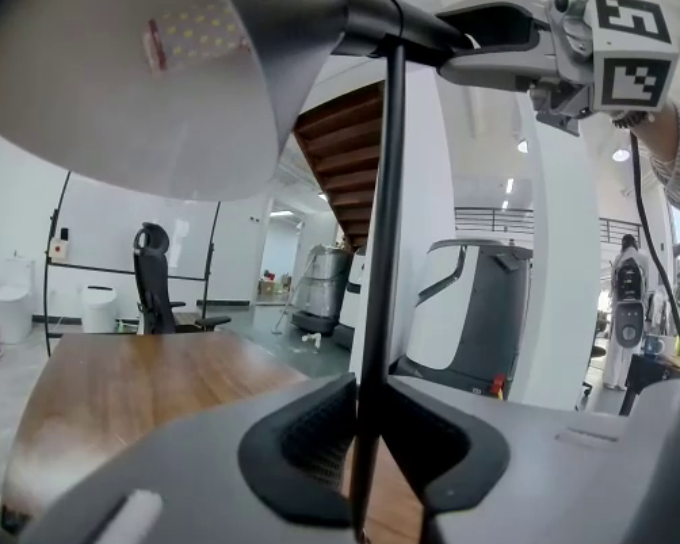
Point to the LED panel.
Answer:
[197,30]

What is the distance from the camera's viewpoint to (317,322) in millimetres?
2341

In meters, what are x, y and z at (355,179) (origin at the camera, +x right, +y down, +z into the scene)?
(0.179, -1.187, 2.483)

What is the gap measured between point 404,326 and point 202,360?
4.578 feet

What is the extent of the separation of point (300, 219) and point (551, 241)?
461.2 cm

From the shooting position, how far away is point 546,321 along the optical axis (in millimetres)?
476

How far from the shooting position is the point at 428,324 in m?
1.161

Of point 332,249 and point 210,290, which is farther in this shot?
point 210,290

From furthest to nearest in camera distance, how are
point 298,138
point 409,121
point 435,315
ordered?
point 298,138
point 409,121
point 435,315

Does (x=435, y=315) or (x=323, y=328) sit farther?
(x=323, y=328)

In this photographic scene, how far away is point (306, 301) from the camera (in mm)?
2576

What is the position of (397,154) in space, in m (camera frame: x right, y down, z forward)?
(0.024, -0.052, 0.080)

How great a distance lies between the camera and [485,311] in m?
0.940

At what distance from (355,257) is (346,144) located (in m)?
1.371

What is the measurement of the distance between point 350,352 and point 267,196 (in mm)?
3163

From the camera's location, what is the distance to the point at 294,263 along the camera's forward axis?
4.663 meters

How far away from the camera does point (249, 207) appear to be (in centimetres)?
342.3

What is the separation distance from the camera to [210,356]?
524 millimetres
